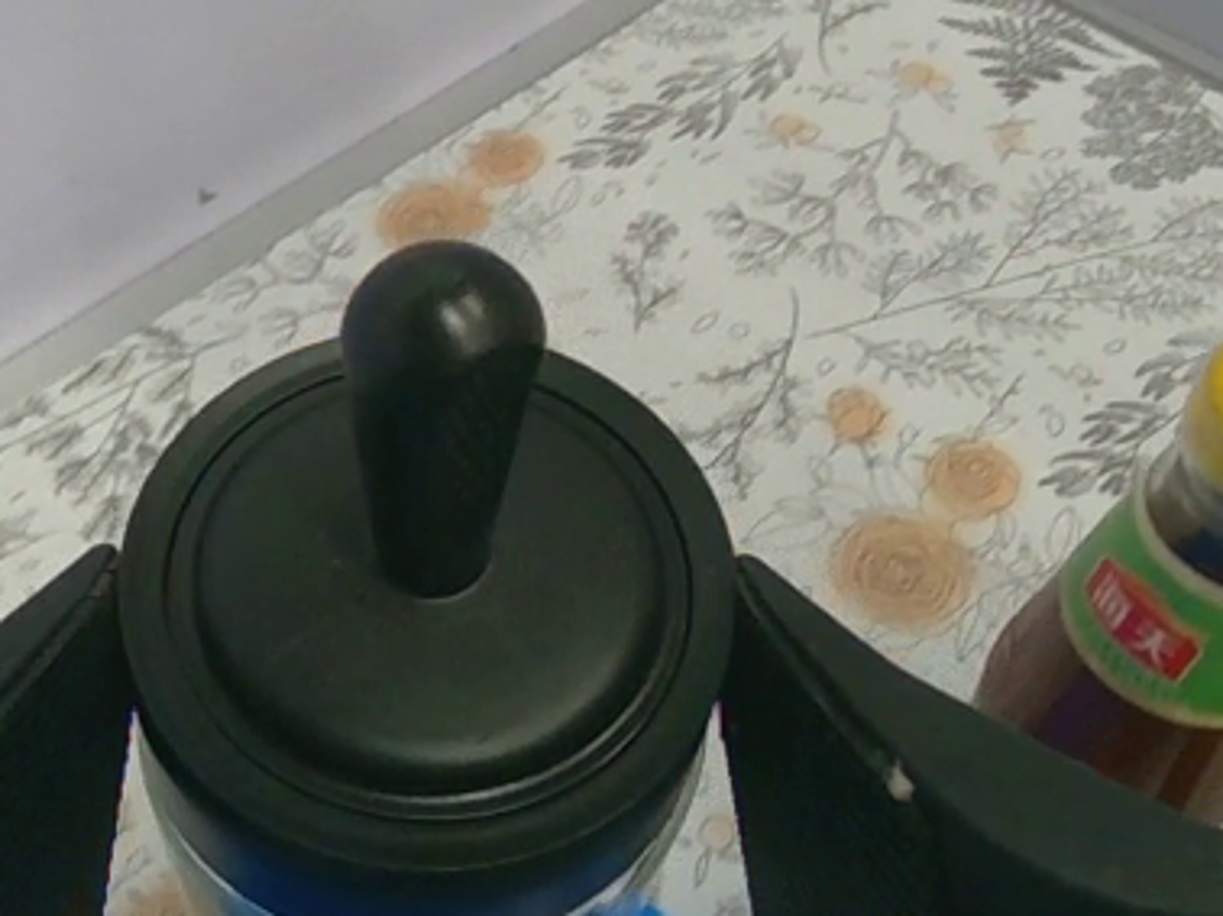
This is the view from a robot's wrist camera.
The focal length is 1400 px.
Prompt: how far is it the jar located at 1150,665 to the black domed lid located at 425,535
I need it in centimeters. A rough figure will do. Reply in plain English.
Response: Approximately 16 cm.

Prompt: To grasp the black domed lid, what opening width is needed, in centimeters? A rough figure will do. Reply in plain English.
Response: Maybe 6 cm.

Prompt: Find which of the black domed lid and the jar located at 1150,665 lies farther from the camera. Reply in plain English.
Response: The farther one is the jar.

